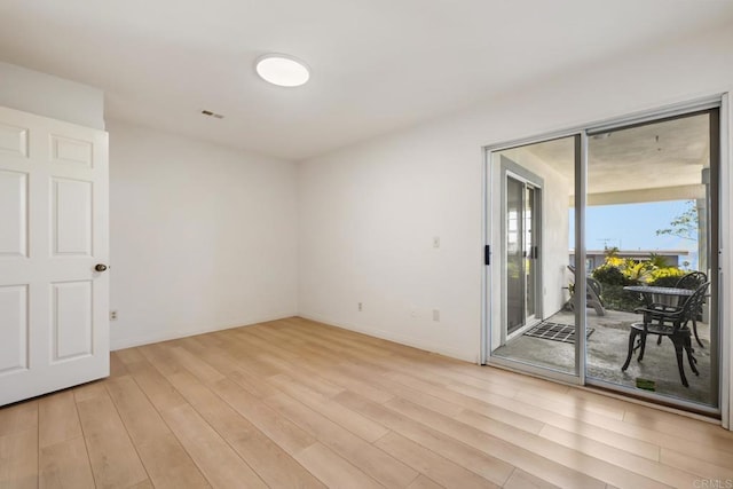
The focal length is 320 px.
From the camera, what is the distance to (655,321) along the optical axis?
249cm

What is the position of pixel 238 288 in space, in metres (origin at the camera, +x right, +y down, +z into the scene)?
(-1.78, 0.61, 4.42)

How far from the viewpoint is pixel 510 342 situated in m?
3.52

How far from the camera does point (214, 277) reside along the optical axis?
4.19 meters

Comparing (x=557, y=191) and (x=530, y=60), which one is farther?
(x=557, y=191)

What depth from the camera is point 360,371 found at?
2840mm

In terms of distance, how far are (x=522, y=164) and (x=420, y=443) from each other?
10.4ft

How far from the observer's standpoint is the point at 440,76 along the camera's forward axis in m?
2.53

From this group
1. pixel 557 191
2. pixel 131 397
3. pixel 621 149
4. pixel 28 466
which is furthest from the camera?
pixel 557 191

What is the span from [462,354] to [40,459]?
9.94 feet

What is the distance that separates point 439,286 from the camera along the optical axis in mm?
3338

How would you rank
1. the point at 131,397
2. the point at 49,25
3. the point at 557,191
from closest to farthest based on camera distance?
the point at 49,25
the point at 131,397
the point at 557,191

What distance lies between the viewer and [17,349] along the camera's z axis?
226 cm

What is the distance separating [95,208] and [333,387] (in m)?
2.42

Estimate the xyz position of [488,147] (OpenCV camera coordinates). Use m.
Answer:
(1.16, -0.92, 3.01)

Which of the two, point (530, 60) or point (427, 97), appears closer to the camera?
point (530, 60)

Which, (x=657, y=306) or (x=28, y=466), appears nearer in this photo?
(x=28, y=466)

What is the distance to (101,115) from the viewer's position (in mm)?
2713

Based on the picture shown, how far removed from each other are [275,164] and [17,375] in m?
3.53

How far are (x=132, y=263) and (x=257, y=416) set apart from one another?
2520 millimetres

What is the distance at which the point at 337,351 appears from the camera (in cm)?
339

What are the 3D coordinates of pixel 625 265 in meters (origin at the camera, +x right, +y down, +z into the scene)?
(2.16, 0.17, 2.64)

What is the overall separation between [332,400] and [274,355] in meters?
1.17
